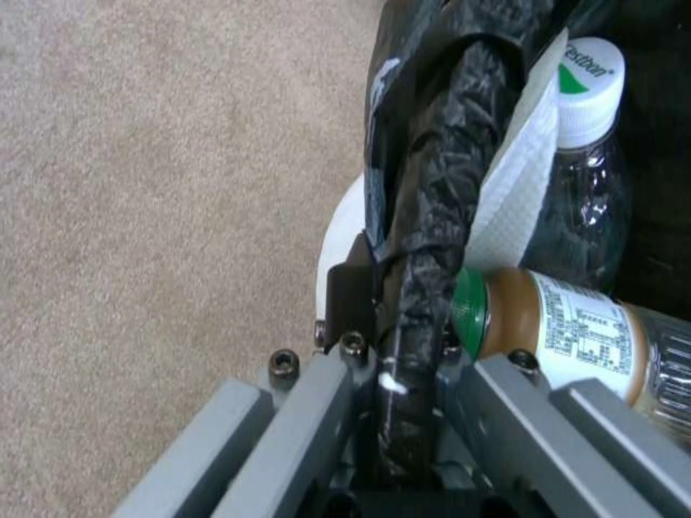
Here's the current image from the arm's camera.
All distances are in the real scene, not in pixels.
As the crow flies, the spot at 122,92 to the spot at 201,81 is 10.0cm.
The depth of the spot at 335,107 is 58.0cm.
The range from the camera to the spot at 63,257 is 37.8cm.
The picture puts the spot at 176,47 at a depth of 49.8cm.
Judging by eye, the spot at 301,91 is 56.2cm from the camera.
